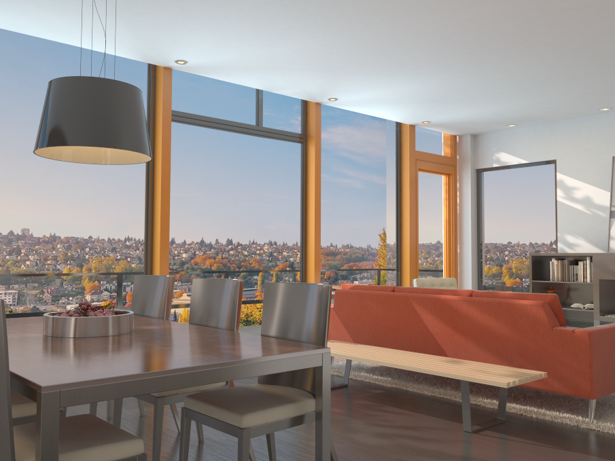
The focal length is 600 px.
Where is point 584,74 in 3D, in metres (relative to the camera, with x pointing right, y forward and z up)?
(3.09, 6.67, 1.75)

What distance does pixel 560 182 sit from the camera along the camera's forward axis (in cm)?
892

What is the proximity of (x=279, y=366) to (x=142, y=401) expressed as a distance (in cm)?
213

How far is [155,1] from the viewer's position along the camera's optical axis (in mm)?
4864

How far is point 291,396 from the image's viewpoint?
2673mm

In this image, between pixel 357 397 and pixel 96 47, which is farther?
pixel 96 47

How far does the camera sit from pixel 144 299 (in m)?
4.10

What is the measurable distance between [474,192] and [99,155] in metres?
7.74

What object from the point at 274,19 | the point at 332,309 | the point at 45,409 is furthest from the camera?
the point at 332,309

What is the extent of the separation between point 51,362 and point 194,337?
2.56 ft

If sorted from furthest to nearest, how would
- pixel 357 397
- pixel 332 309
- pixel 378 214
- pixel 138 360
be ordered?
pixel 378 214 → pixel 332 309 → pixel 357 397 → pixel 138 360

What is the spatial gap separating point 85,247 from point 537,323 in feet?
14.3

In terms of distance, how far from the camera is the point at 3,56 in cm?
567

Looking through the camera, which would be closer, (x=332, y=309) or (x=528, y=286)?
(x=332, y=309)

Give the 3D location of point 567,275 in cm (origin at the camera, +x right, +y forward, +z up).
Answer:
(357, 822, -62)

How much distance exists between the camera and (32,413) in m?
2.56

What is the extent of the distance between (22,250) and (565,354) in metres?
4.77

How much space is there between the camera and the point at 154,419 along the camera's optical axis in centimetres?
288

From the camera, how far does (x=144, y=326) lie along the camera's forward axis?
3.29 meters

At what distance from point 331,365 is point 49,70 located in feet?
13.1

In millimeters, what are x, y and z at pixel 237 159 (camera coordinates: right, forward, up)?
(-856, 7379, 873)

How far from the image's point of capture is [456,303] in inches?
178

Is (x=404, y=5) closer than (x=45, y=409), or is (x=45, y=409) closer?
(x=45, y=409)
